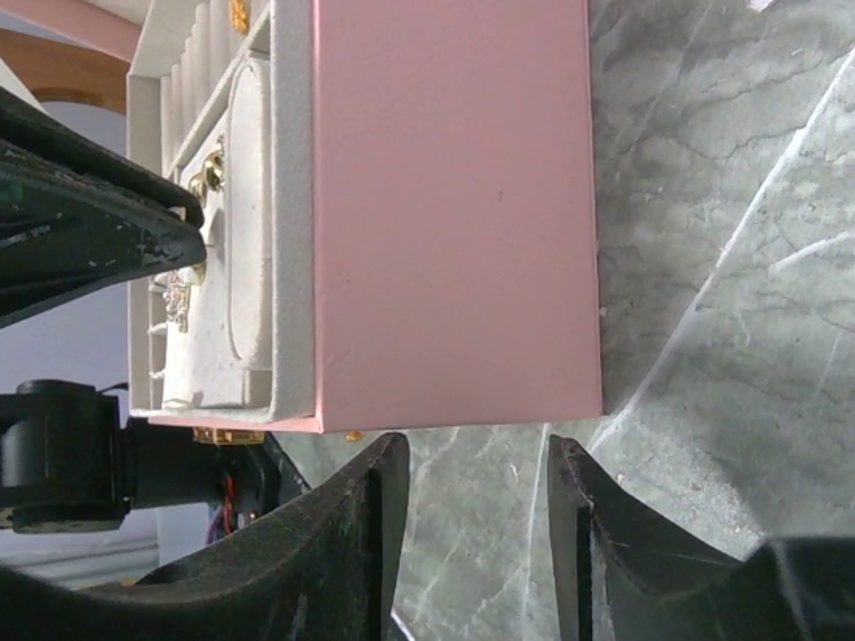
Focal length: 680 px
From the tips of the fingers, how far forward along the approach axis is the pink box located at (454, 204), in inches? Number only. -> 1.8
